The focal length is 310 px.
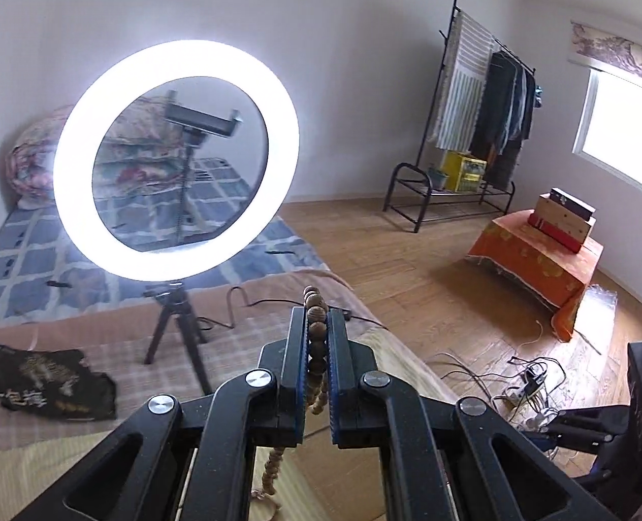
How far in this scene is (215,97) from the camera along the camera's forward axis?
9.70 inches

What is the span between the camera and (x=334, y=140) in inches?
73.27

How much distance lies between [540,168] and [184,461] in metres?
3.299

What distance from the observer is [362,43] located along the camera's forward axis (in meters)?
1.541

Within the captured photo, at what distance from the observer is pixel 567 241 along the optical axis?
56.12 inches

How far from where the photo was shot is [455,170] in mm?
2024

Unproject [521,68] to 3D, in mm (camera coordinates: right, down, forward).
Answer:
(1492, -1369, 1617)

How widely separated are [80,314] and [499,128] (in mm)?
2423

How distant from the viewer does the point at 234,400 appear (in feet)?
0.231

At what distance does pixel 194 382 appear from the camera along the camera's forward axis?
17.46 inches

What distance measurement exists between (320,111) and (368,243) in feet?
2.712

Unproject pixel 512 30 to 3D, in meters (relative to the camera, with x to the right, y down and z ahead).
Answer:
(1.878, -2.159, 1.952)

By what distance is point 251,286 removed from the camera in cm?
67.5

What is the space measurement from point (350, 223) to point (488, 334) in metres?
1.015

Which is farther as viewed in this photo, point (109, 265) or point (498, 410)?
point (498, 410)

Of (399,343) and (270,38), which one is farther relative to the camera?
(270,38)

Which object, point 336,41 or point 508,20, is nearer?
point 336,41
